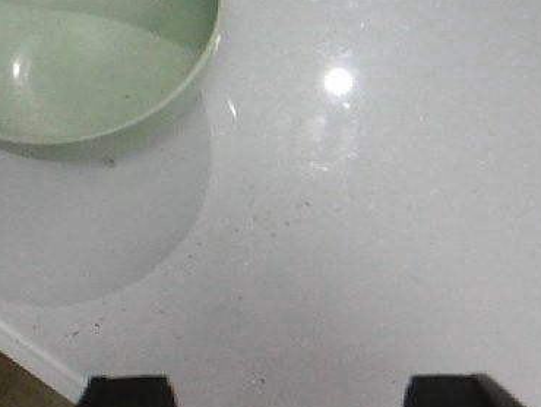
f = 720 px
**Find the depth of point (383, 199). Roughly is fine.**
0.33 m

**If you measured straight from point (383, 199) to point (157, 90) with a ruler, what would you get? Roughly is fine.**
0.12 m

**For this image, determine the depth of point (430, 270). Roughly is fine.**
0.32 m

**How far is point (430, 270) located from point (373, 293)? Roughly is fine.**
0.03 m

**is point (157, 90) further away than 0.19 m from cam
True or false?**
true

**How far away does point (455, 128) sit from the point where this was shot? Roughly is fine.**
0.34 m

**Between point (455, 128) and point (151, 312), what's the distance? Roughly is fine.**
0.17 m

